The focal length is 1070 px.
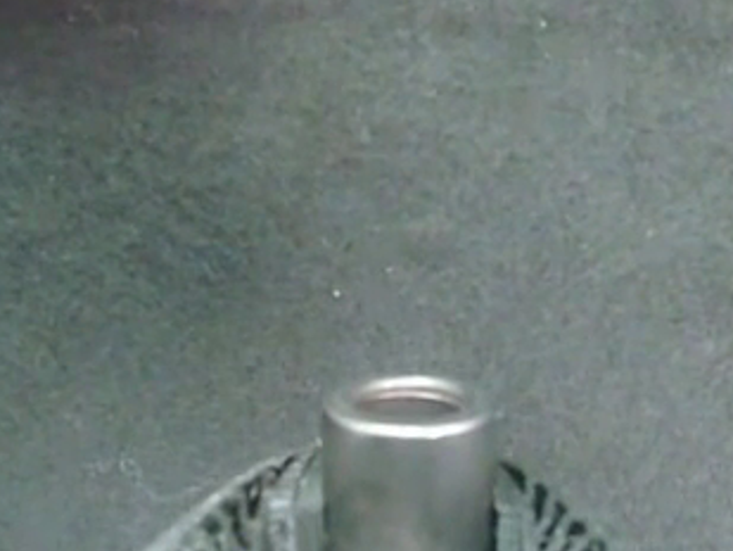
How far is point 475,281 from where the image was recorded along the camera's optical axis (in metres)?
0.20

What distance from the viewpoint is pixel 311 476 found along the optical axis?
12.3cm

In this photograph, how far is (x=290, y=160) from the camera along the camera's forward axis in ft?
0.67

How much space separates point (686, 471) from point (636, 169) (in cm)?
5.7

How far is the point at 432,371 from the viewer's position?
0.20 metres

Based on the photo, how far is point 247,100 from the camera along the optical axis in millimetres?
205

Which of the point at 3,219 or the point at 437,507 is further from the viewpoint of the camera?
the point at 3,219

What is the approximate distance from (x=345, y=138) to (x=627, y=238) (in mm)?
56

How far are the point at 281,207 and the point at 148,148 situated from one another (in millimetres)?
27

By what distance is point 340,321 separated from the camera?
0.660ft

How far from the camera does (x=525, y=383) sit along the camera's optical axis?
196 millimetres

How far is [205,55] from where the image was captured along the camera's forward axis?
207 millimetres

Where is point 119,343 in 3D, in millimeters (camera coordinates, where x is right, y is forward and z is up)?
(-46, 206, -13)

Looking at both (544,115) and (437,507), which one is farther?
(544,115)

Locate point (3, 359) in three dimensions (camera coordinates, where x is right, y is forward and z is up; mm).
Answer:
(-68, 208, -16)

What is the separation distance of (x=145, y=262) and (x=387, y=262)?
4.6cm

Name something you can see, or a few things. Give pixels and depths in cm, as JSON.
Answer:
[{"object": "sleeve", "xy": [406, 537], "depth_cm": 11.5}]
